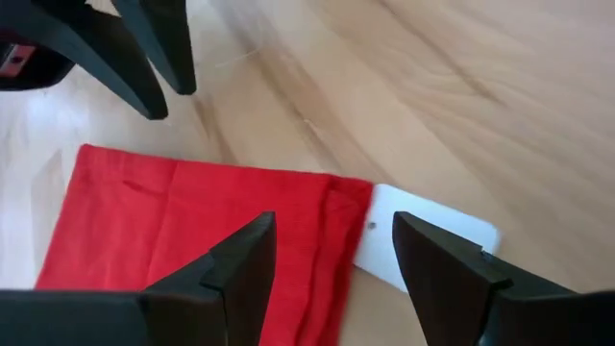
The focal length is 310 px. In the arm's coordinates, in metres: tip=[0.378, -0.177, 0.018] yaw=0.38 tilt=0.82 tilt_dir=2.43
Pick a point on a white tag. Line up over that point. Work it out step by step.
White tag: pixel (384, 245)
Spot straight below the gripper: (359, 239)
Offset right in the picture: about 0.010 m
Offset up in the picture: about -0.003 m
Picture right, in the arm's axes = (cos(yaw), sin(yaw)) = (cos(0.38), sin(0.38)) = (0.929, 0.371)
Picture up, in the arm's axes = (-sin(yaw), cos(yaw)) = (-0.371, 0.929)
Move = offset right * picture right + offset up * picture up = 0.010 * (0.929, 0.371) + (-0.003) * (-0.371, 0.929) = (0.010, 0.001) m
Goal = tip + move = (0.378, -0.177) + (0.010, 0.001) = (0.388, -0.176) m
Distance to move = sqrt(0.010^2 + 0.001^2) = 0.010 m
Lined up before the move (within 0.02 m)? 0.010 < 0.02, so yes
